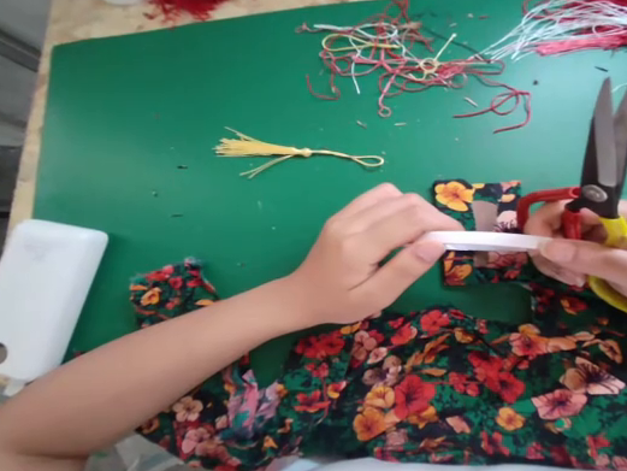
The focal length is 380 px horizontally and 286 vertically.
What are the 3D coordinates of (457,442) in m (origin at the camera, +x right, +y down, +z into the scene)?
(0.091, 0.171, 0.235)

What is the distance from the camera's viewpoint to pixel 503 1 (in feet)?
0.84

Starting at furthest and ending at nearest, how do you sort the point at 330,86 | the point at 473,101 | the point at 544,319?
the point at 330,86 → the point at 473,101 → the point at 544,319

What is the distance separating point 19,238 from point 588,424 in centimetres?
41.7

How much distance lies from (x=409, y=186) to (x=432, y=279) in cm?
8.9

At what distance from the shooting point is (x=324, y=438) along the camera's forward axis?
272mm

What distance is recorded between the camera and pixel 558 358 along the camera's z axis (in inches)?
8.79

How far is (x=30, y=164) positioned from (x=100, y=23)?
183mm

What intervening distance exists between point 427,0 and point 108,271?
1.239ft

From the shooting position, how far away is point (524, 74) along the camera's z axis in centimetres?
25.0

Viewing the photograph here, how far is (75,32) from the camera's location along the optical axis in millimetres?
376

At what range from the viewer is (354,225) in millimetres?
207

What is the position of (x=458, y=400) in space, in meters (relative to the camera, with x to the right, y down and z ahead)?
(0.093, 0.138, 0.237)

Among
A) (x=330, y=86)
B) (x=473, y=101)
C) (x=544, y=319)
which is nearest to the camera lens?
(x=544, y=319)

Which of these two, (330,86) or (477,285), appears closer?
(477,285)

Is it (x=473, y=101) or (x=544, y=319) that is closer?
(x=544, y=319)

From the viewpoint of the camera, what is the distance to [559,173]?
0.24m

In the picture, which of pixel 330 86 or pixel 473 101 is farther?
pixel 330 86

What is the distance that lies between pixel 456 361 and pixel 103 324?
0.880 feet

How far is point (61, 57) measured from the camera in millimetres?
371

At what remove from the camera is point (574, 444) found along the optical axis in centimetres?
20.9

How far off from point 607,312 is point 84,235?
0.37 meters

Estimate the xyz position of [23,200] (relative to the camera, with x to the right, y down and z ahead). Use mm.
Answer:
(-248, -42, 371)
